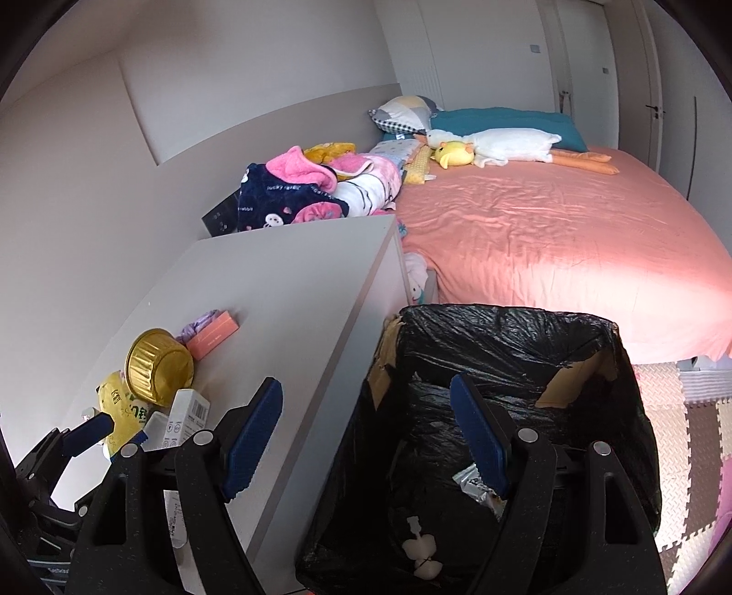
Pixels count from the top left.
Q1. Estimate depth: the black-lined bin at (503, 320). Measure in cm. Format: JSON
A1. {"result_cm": 34.0}

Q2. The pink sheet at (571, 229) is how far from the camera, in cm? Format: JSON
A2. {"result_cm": 71.1}

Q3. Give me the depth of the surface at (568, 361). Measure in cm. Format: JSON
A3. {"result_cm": 32.0}

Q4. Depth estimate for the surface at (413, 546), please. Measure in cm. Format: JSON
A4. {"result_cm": 28.9}

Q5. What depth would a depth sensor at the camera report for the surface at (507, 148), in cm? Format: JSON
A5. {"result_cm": 112.8}

